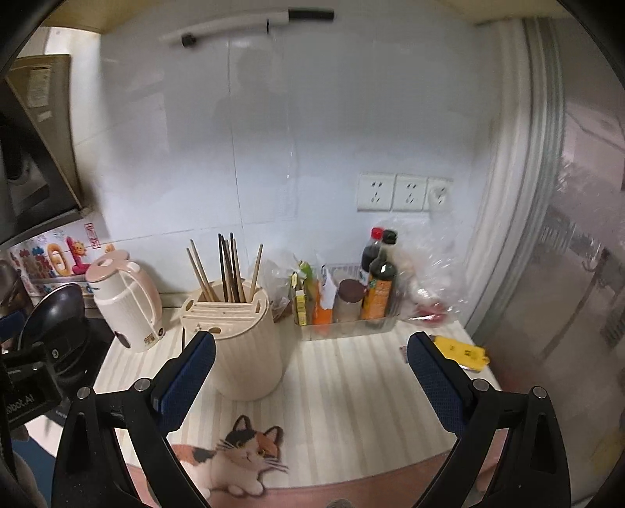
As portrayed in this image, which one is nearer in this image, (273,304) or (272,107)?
(272,107)

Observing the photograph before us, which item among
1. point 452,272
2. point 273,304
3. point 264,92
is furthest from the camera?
point 273,304

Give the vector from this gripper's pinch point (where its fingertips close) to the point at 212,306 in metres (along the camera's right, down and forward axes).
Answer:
(-0.170, 0.034, 0.246)

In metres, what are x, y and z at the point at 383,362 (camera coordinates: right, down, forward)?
(0.166, 0.230, 0.513)

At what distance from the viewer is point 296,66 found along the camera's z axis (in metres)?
0.355

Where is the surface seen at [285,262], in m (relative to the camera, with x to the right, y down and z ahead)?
(-0.064, -0.004, 0.559)

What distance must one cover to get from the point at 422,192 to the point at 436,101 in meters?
0.242

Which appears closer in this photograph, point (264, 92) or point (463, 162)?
point (264, 92)

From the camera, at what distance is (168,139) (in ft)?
1.319

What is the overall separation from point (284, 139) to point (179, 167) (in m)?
0.241

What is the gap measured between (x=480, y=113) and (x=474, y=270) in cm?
43.8

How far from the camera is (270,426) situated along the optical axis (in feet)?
1.275

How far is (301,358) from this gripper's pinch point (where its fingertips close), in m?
0.443

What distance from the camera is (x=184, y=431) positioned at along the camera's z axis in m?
0.350

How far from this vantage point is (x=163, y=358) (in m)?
0.498

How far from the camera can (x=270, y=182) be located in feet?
1.652

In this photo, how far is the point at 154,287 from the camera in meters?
0.477

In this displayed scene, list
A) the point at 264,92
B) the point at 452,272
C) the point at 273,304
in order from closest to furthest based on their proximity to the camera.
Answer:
the point at 264,92, the point at 452,272, the point at 273,304

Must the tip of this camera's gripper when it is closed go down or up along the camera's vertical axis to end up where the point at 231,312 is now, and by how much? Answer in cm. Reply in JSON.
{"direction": "down", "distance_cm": 4.0}

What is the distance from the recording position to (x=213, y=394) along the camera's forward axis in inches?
17.25

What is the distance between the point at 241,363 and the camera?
0.357m

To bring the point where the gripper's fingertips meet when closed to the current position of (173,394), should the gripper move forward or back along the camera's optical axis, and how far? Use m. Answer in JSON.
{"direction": "back", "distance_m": 0.058}

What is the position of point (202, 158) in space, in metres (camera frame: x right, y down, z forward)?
(-0.238, -0.229, 0.444)

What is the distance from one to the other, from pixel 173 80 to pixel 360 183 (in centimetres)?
49.0

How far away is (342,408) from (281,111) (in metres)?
0.612

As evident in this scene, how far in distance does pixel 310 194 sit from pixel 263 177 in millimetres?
113

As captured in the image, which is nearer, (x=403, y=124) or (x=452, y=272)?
(x=403, y=124)
